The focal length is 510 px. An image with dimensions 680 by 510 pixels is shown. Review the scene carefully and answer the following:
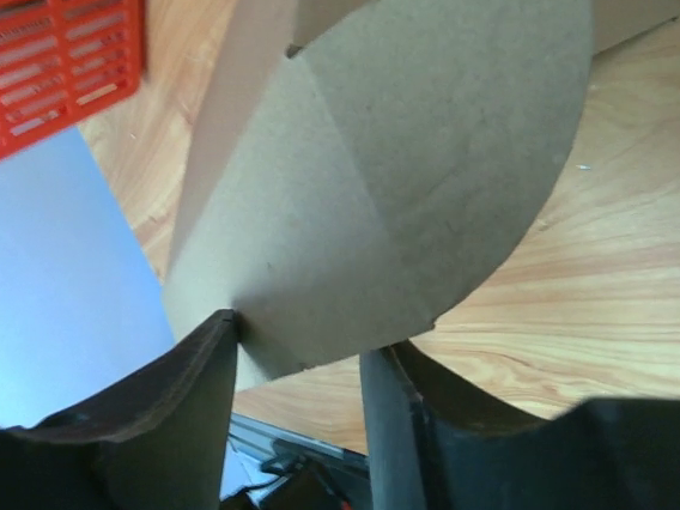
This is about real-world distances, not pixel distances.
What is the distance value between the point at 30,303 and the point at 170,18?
18.02 inches

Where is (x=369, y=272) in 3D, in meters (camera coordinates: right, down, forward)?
(0.005, 0.003, 0.090)

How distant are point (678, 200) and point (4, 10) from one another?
13.00 inches

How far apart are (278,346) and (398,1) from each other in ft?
0.273

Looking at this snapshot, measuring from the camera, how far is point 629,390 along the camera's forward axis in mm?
195

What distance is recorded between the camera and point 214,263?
14.0 cm

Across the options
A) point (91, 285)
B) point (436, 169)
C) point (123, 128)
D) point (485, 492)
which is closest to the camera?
point (485, 492)

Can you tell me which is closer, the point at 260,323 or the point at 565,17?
the point at 565,17

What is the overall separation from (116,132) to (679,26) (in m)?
0.503

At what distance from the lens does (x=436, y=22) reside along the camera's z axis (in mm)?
70

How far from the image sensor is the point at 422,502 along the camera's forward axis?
0.214 ft

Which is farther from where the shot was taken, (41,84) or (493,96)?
(41,84)

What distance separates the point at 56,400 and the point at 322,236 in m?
0.660

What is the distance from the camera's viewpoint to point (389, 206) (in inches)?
3.19

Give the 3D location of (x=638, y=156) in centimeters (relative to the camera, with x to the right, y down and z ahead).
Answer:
(8.7, -2.9, 15.8)

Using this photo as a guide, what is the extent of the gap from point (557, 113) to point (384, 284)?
1.44 inches

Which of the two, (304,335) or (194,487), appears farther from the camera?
(304,335)

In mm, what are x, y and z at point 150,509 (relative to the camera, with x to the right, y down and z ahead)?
(-24, 32, 62)

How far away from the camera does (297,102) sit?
8.6cm

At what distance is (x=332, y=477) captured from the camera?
441mm

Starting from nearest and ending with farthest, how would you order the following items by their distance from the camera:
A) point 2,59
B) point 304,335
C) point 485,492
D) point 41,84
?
point 485,492
point 304,335
point 2,59
point 41,84

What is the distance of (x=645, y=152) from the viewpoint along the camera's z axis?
6.13 inches

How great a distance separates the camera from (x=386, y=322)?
0.093 m
